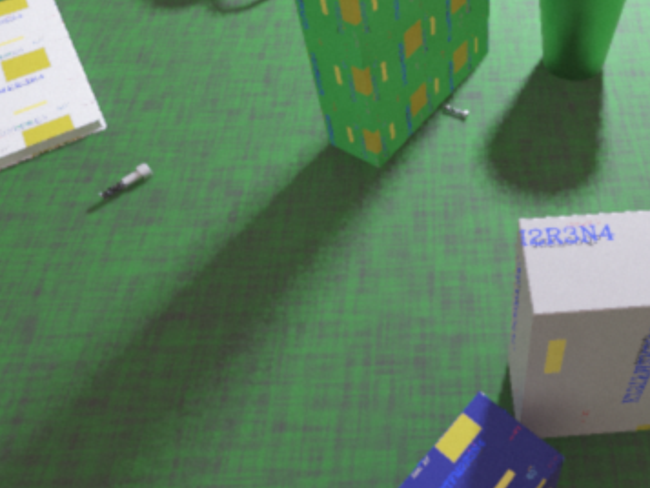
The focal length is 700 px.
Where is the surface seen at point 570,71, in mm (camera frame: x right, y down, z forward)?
(239, -166, 635)

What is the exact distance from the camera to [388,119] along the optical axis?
593 millimetres

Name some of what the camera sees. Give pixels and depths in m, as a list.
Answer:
- box [614, 317]: 0.327 m
- cup [581, 15]: 0.569 m

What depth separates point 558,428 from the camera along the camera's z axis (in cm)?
44.7

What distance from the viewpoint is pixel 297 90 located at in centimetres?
69.9

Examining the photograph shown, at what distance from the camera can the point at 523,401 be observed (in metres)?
0.412

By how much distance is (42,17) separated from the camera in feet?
2.656

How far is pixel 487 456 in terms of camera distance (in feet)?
1.289

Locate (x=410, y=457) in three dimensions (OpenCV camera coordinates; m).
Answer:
(0.060, 0.141, 0.473)

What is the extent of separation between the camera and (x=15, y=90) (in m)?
0.741

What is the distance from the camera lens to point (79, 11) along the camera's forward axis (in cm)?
83.0
